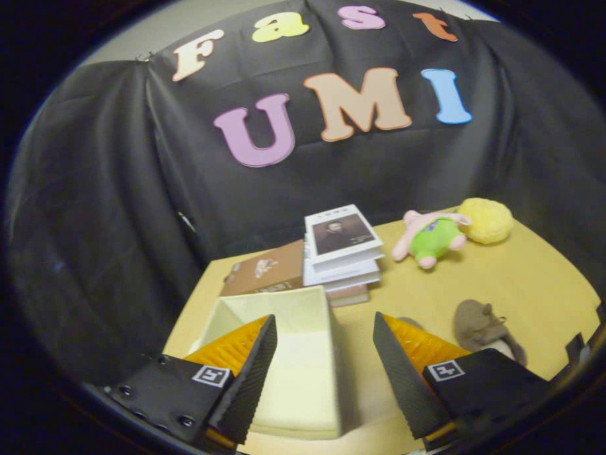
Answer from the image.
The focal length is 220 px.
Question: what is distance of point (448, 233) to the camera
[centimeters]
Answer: It's 44.0 cm away.

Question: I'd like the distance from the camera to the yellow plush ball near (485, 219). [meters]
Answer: I'd estimate 0.447 m.

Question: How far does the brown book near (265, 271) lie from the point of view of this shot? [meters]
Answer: Roughly 0.577 m.

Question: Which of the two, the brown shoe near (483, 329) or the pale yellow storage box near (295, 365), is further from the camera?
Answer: Farther: the pale yellow storage box

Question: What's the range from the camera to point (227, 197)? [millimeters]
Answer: I'd say 914 mm.

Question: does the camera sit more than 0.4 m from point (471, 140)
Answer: yes

